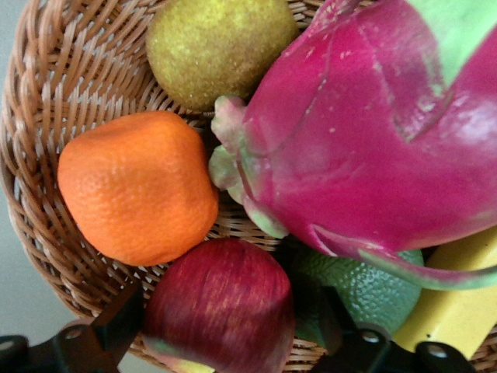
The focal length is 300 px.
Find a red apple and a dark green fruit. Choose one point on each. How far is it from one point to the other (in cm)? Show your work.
Red apple: at (221, 307), depth ≈ 12.2 cm
Dark green fruit: at (364, 291), depth ≈ 14.4 cm
Offset in the image plane ≈ 6.7 cm
Depth offset = 14.4 − 12.2 = 2.2 cm
Distance = √(offset in the image plane² + depth offset²) = √(6.7² + 2.2²) = 7.1 cm
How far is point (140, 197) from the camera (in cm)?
12.1
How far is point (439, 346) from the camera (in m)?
0.097
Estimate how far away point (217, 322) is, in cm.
11.9
